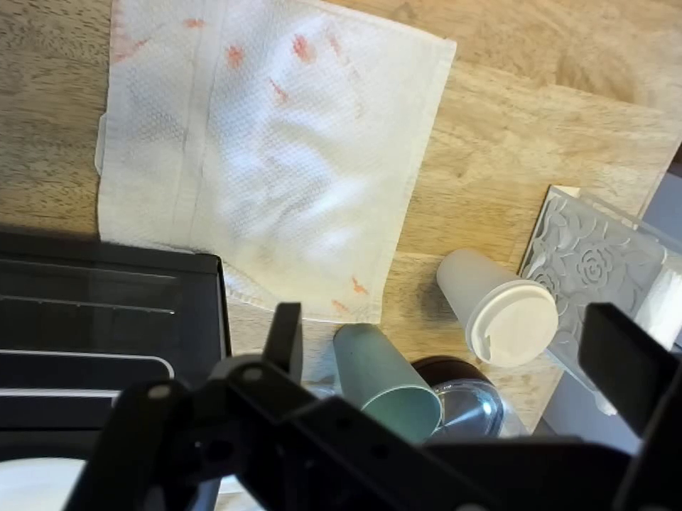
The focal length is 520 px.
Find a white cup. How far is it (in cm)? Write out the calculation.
Location: (501, 304)
Edge pixels: (438, 284), (549, 342)
Apparent size = √((549 − 438)² + (342 − 284)²) = 125 px
Physical size ≈ 11.9 cm
Distance = focal length × physical size ÷ apparent size = 520 × 11.9 ÷ 125 = 49.5 cm
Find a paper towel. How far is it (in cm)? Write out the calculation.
Location: (274, 93)
Edge pixels: (108, 102), (412, 187)
Apparent size = √((412 − 108)² + (187 − 102)²) = 316 px
Physical size ≈ 26.8 cm
Distance = focal length × physical size ÷ apparent size = 520 × 26.8 ÷ 316 = 44.1 cm
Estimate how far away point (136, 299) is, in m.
0.384
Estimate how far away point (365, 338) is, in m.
0.534
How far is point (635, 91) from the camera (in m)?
0.514
